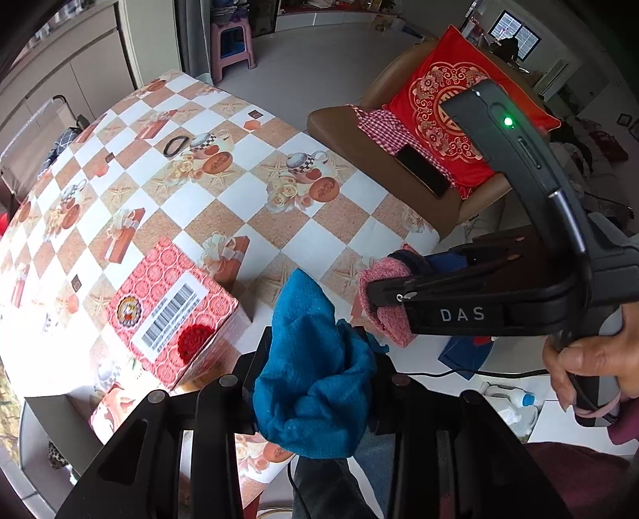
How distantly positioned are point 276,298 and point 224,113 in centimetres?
36.5

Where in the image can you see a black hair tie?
(176,146)

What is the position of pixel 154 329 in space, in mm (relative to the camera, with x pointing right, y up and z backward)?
(-100, -36, -129)

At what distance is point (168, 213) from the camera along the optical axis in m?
0.30

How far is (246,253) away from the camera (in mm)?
311

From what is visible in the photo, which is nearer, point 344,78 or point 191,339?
point 191,339

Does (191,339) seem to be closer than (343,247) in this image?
Yes

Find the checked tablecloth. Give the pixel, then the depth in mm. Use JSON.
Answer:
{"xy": [224, 196], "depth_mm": 326}

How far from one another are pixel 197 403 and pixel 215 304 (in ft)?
0.28

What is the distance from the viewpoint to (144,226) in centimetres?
29.2

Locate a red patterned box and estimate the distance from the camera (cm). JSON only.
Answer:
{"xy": [172, 315], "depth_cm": 13.4}

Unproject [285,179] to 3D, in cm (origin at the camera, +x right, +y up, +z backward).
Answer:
(-4.2, 14.0, -35.2)

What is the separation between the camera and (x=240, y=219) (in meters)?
0.32

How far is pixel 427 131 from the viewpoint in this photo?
0.57m

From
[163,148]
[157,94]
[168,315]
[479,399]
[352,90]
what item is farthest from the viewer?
[352,90]

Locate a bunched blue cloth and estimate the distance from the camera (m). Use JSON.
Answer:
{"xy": [316, 371], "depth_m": 0.077}

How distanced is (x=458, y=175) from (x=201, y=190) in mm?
636

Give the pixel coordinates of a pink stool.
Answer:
(234, 52)

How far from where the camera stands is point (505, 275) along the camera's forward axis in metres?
0.08

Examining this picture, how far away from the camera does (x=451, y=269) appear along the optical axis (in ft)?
0.54

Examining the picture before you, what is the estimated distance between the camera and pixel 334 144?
54.5 centimetres

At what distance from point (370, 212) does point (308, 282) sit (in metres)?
0.28
